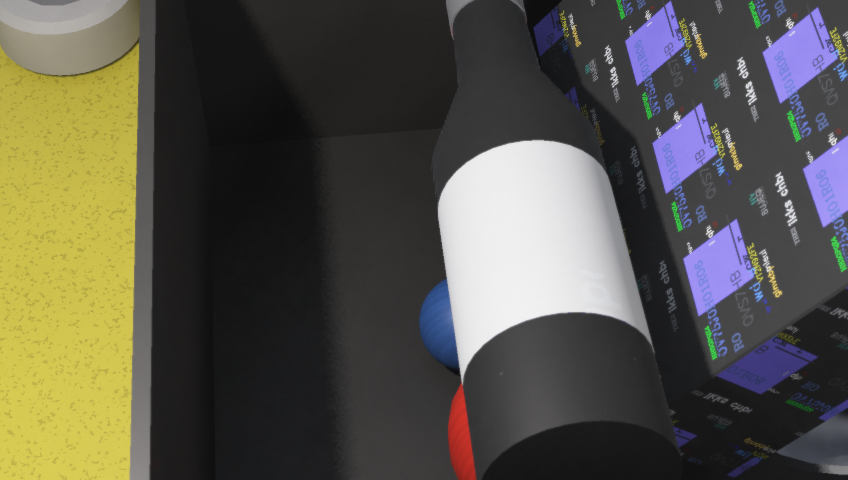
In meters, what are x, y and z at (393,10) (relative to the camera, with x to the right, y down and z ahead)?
(-0.013, -0.098, 0.644)

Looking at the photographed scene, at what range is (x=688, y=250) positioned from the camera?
51.1 centimetres

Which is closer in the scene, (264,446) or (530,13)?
(264,446)

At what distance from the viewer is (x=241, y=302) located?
0.64m

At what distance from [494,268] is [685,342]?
0.250 feet

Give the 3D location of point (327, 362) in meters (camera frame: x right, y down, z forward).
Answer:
(-0.040, 0.051, 0.625)

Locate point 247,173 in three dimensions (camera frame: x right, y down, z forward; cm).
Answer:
(-8.1, -3.0, 68.9)

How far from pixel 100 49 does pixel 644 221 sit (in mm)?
312

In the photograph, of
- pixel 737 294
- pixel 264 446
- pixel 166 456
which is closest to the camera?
pixel 166 456

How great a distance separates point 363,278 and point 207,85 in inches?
4.38

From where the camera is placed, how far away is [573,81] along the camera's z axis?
1.956 ft

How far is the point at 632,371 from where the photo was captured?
436 mm

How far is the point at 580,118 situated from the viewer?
20.34 inches

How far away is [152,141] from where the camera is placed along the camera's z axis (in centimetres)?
47.8

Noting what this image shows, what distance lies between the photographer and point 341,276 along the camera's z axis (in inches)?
25.70

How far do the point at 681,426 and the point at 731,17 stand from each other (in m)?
0.15

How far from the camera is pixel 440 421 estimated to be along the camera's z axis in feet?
1.99

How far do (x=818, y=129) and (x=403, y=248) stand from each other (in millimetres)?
229

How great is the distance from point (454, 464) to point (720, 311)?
4.71 inches

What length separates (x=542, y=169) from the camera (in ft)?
1.60

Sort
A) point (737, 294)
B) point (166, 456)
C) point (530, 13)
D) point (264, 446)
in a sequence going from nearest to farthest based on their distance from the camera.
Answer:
1. point (166, 456)
2. point (737, 294)
3. point (264, 446)
4. point (530, 13)

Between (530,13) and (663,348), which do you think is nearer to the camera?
(663,348)
